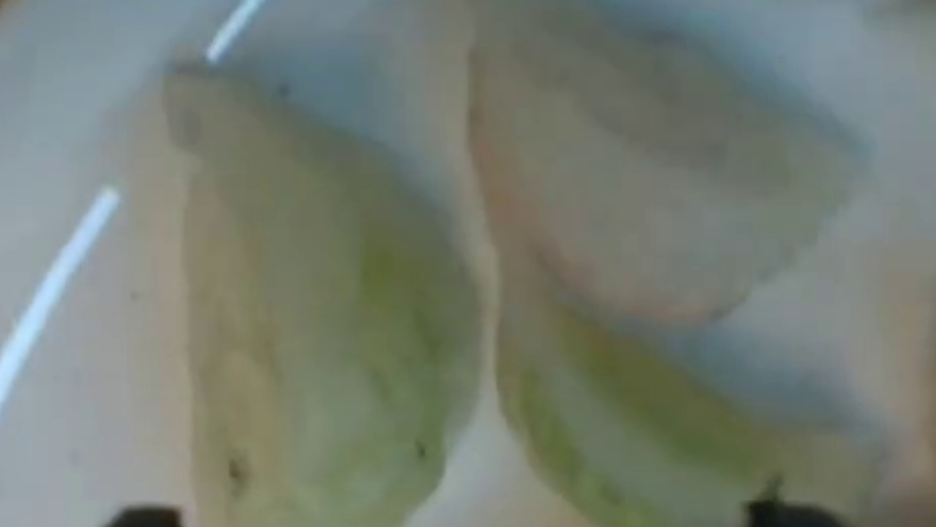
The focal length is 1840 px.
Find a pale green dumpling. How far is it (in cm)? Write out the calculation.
Pixel: (330, 276)
Edge pixels: (188, 342), (479, 321)
Size in pixels = sqrt((479 - 188)^2 + (342 - 321)^2) = 292 px
Physical size: about 3.0 cm
Distance = focal length * physical size / size in pixels = 1840 * 3.0 / 292 = 18.9 cm
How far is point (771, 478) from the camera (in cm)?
19.3
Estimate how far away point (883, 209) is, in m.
0.192
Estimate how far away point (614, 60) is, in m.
0.182
